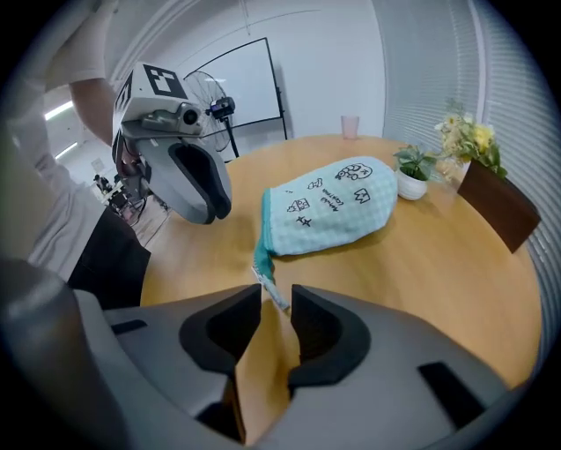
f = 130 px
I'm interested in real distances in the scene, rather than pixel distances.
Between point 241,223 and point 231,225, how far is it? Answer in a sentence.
The direct distance between point 231,225 and point 241,223 works out to 19 mm.
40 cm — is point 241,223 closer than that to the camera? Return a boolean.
true
